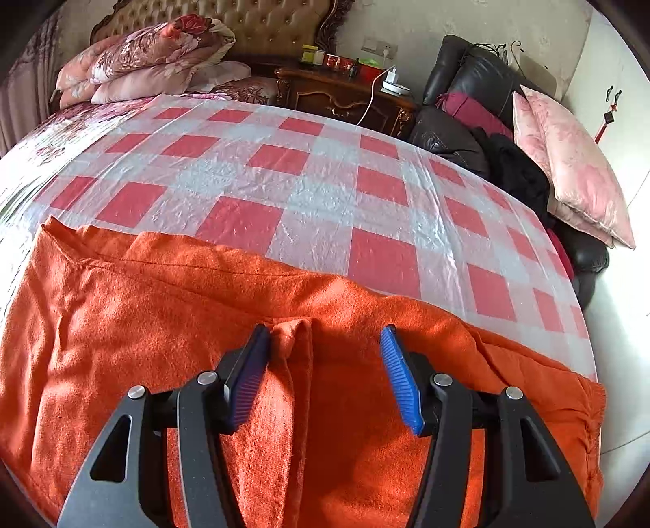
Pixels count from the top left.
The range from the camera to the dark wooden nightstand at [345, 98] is 30.7 in.
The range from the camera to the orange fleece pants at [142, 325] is 3.9 in.
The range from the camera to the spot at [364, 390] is 4.3 in.
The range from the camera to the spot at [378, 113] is 31.9 in.
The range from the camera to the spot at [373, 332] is 4.6 in.
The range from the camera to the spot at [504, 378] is 4.6 in.
